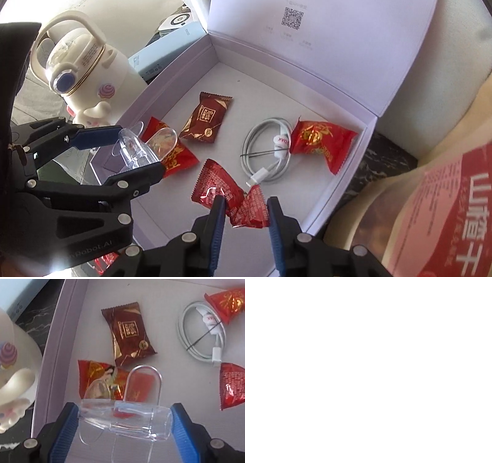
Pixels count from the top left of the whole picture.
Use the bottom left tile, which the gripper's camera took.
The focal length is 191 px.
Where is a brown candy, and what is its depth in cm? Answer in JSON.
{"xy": [128, 334], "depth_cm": 18.7}
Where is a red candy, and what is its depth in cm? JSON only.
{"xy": [240, 384], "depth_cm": 11.5}
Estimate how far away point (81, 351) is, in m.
0.195
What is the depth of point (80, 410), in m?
0.112
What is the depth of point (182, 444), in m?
0.083
